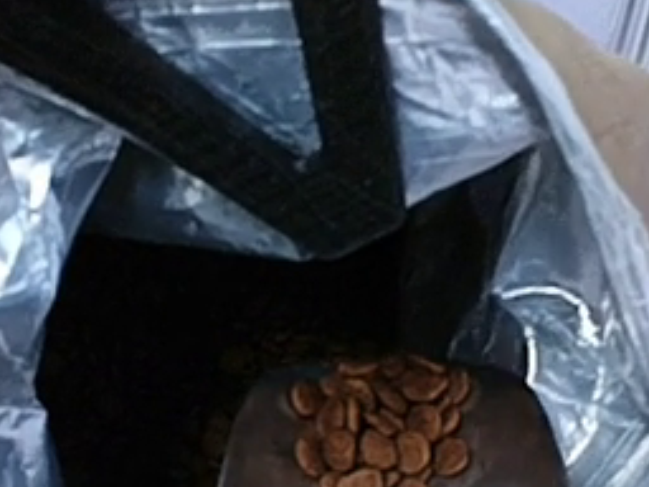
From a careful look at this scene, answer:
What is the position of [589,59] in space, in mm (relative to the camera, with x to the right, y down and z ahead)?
(34, -25, 108)

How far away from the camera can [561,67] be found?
10.8 cm

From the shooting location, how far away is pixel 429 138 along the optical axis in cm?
11.8

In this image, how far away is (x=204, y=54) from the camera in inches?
4.66

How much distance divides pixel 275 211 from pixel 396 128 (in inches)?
0.80

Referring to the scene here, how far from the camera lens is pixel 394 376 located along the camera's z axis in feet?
0.498

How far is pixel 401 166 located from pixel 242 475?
0.056 meters

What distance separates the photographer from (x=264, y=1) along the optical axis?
11.5 centimetres

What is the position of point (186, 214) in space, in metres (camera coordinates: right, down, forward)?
(-0.024, -0.005, 0.147)

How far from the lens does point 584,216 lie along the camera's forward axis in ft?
0.398

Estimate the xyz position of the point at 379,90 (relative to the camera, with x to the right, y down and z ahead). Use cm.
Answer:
(0.7, -2.0, 10.9)

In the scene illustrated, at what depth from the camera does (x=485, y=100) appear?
0.115 m

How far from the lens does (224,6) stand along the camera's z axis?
0.380 feet

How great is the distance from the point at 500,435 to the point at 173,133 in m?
0.074

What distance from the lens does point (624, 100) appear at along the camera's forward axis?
0.359 ft
